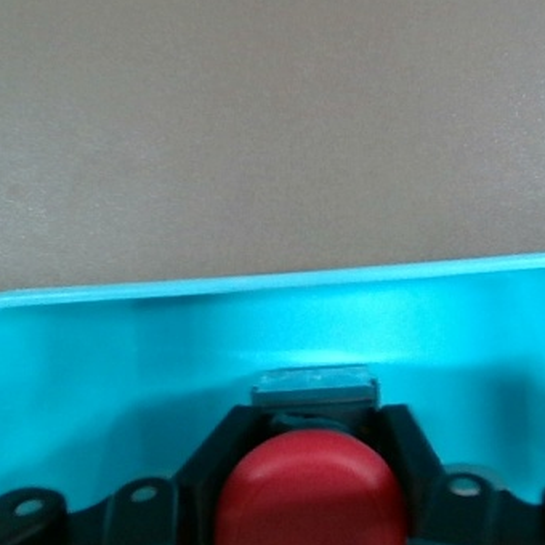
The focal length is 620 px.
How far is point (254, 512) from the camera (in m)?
0.112
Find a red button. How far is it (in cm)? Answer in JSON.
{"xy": [311, 508], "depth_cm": 11.2}
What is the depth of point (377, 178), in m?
0.201
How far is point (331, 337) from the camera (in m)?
0.197
